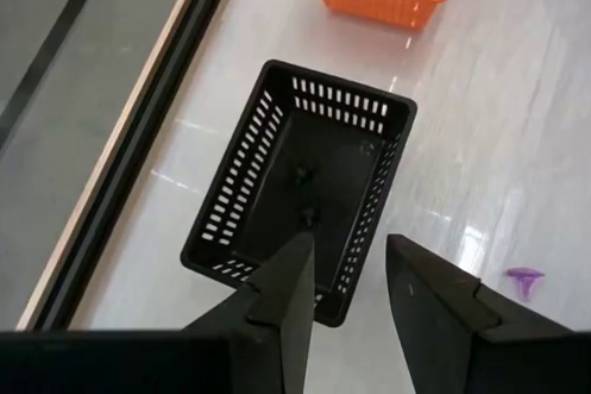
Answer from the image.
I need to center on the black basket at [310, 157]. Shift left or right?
The black basket at [310, 157]? left.
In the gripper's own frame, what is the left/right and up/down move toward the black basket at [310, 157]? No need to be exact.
Move 1 centimeter left and 3 centimeters down.
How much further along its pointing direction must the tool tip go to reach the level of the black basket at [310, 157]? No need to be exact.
That'd be 20 centimeters.
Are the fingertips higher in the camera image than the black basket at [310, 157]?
No.
